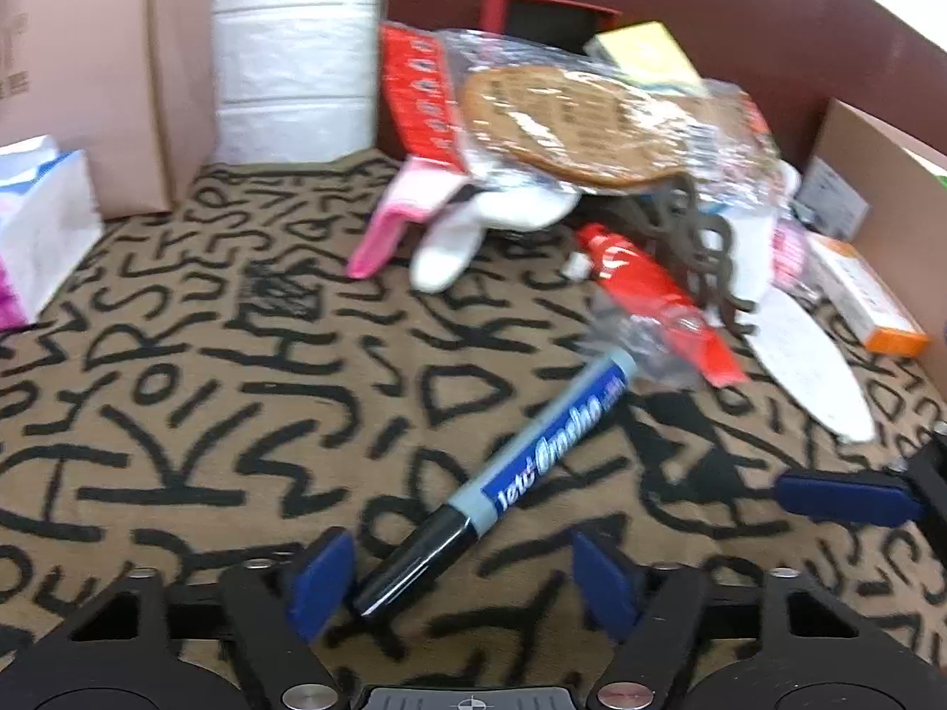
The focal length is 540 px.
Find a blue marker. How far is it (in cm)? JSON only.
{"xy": [567, 419], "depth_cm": 18.2}
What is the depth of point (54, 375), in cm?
18.2
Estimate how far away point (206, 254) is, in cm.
24.7
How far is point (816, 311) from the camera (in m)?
0.293
